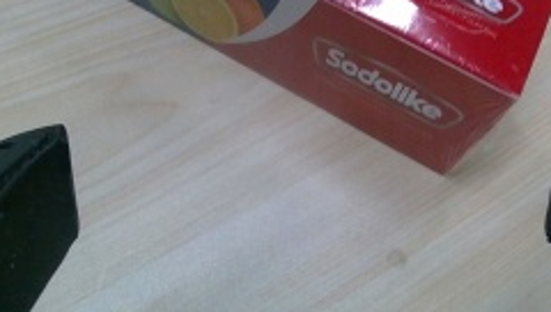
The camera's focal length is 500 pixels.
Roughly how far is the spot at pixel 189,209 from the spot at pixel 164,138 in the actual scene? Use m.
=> about 0.028 m
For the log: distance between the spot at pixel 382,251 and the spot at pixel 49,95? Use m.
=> about 0.130 m
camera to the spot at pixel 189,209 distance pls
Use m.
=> about 0.167 m
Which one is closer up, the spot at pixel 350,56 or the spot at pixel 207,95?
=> the spot at pixel 350,56
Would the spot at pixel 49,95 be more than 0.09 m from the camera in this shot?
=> yep
